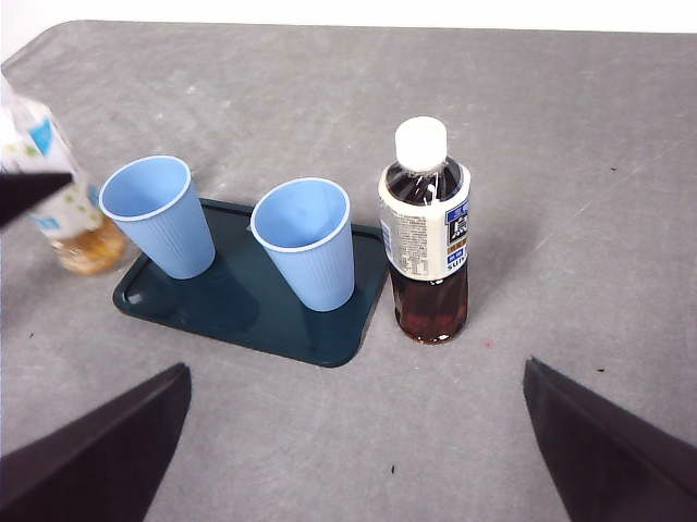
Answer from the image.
please estimate depth for the tray seen at (261, 315) 0.469 m
distance from camera to pixel (622, 297)? 0.436 m
Find the distance between pixel (343, 85) and the camera. 0.692 m
What's the distance to pixel (619, 214) from the camera position? 0.492 m
How far would I have to move to get from pixel (619, 214) to the tray seen at (261, 315) in a straight line? 0.366 m
does the camera sit more than 0.66 m from pixel (21, 70)
(yes/no) yes
